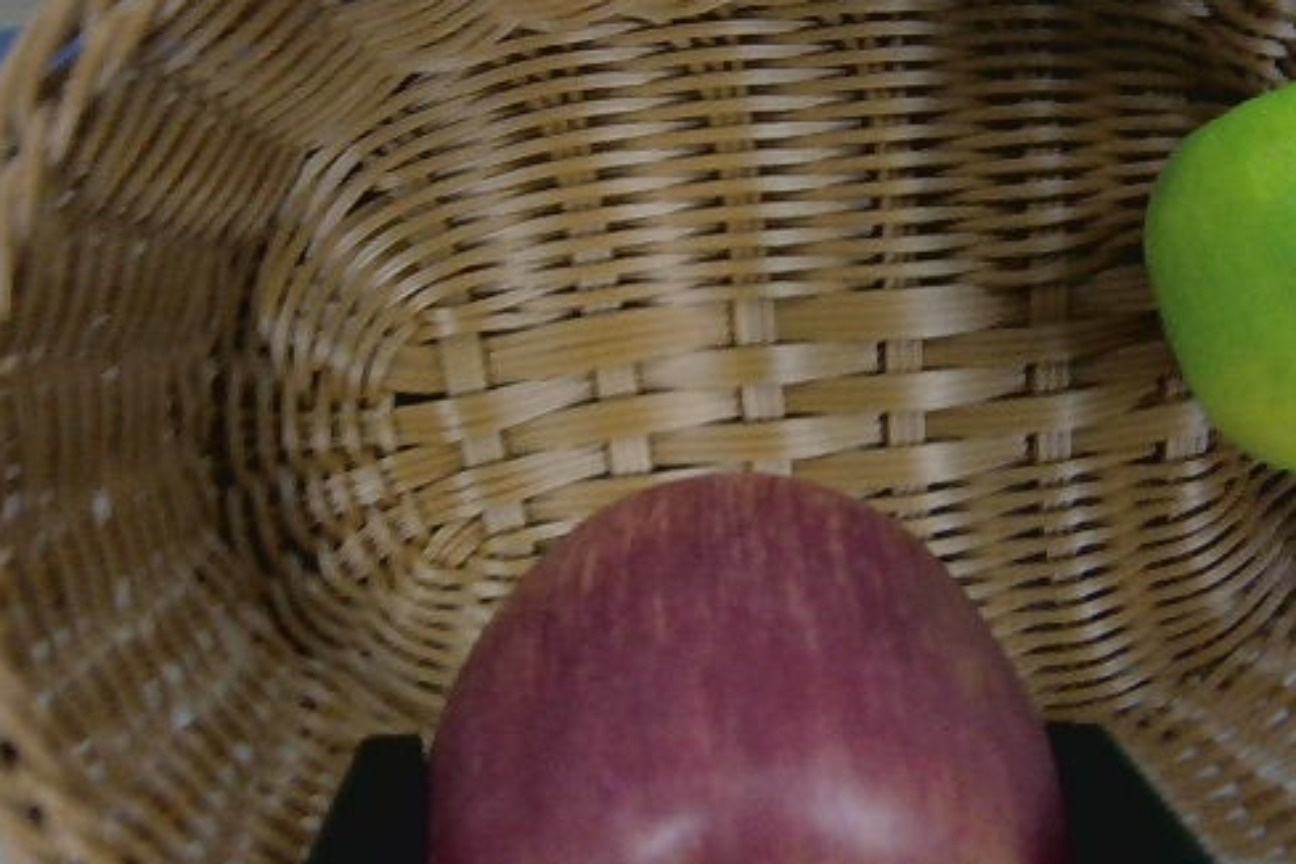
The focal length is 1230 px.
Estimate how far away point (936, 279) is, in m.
0.27
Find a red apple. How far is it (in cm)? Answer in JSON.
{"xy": [740, 735], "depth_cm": 13.1}
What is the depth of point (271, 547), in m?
0.26
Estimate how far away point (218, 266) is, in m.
0.24
